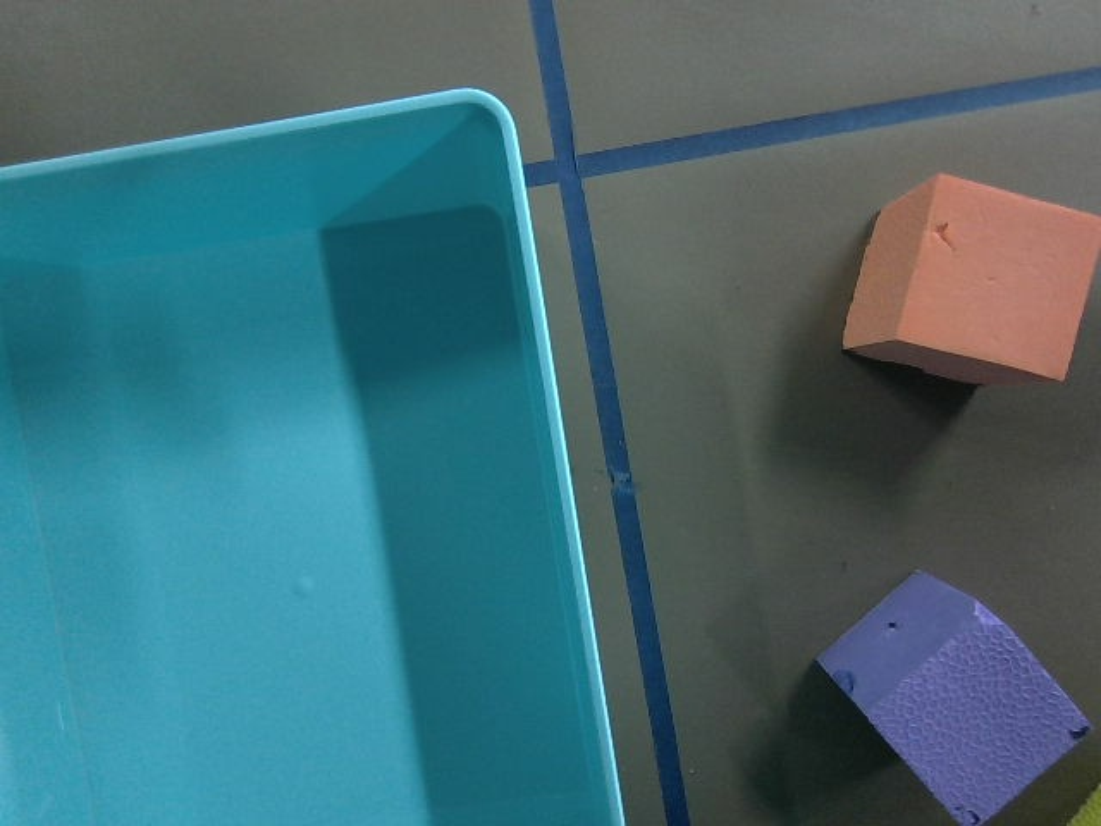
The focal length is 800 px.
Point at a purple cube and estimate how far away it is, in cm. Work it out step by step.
Location: (934, 670)
Endpoints: (893, 747), (1017, 639)
Size in the image = √((1017 - 893)² + (747 - 639)²) = 164 px
Real size ≈ 6.0 cm
Depth = focal length · real size / size in the image = 800 · 6.0 / 164 = 29.3 cm
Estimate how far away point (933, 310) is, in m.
0.29
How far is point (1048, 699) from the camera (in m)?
0.29
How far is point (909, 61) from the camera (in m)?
0.34
